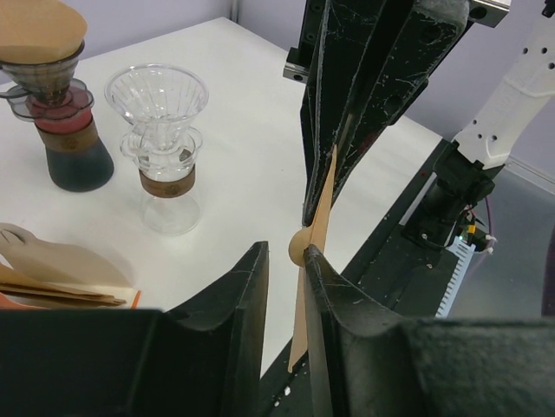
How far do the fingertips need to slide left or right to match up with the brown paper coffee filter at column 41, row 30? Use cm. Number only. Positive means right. -26.3
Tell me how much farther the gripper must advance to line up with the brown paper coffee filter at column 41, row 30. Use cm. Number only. 29.5
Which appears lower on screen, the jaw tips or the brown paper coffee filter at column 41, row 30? the jaw tips
